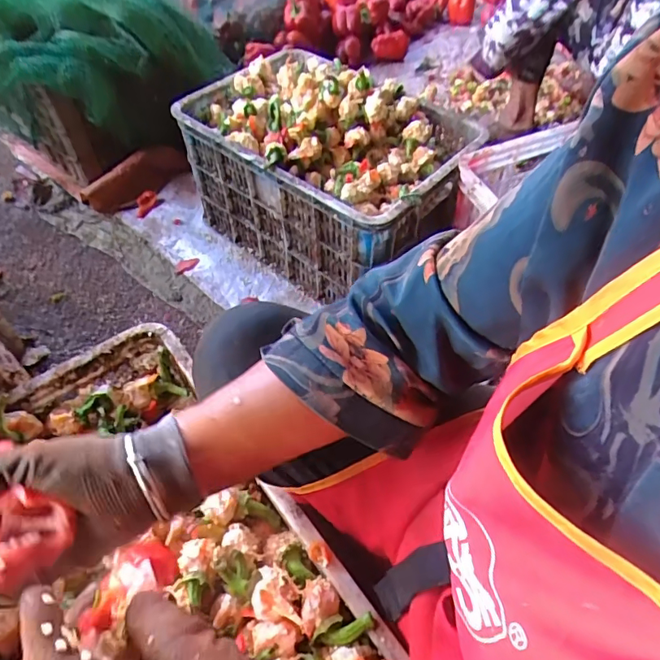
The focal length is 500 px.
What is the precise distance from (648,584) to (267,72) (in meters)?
1.026

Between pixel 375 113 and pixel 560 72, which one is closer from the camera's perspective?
pixel 375 113

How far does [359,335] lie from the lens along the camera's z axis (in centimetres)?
34.7

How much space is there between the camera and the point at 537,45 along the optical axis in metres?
1.114

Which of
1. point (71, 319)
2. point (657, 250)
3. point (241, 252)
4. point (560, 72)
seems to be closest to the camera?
point (657, 250)

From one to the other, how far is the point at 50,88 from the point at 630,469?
120.0cm

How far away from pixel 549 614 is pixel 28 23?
4.514ft

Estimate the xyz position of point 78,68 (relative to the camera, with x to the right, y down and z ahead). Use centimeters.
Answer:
(-51.3, -53.3, 101.2)

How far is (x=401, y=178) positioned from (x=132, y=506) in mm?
714

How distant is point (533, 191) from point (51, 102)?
1122 mm

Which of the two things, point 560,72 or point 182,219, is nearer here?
point 182,219

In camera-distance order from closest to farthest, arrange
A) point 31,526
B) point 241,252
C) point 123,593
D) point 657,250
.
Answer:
point 657,250 → point 123,593 → point 31,526 → point 241,252

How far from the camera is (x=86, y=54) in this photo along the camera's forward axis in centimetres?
100.9

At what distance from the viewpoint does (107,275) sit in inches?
41.64

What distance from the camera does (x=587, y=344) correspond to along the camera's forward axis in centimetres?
22.9

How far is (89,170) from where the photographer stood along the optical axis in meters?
1.231

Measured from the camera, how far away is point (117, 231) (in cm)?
113.4

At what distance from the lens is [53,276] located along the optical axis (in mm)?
1058

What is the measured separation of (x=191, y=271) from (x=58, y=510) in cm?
79.6

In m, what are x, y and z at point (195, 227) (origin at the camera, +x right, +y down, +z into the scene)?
(-0.307, -0.233, 1.132)

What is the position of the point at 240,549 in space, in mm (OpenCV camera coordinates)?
(-84, 208, 469)

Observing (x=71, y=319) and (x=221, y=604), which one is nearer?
(x=221, y=604)

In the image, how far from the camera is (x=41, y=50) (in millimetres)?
1013
